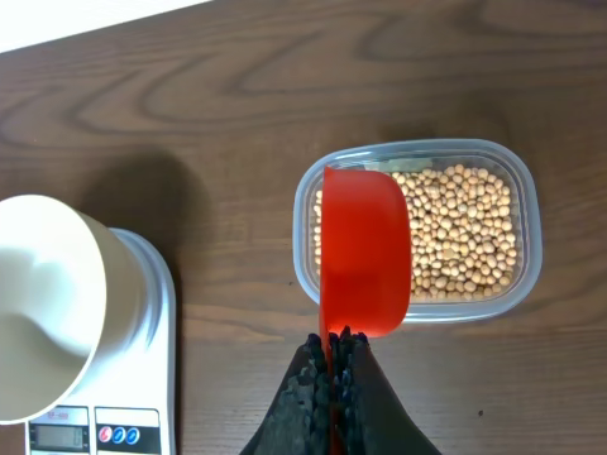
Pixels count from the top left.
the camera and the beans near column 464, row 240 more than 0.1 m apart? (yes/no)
Yes.
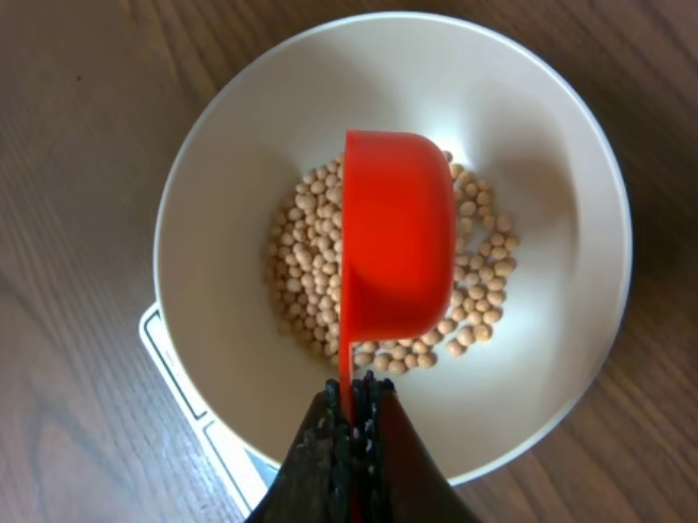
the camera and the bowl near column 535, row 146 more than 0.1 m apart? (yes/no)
Yes.
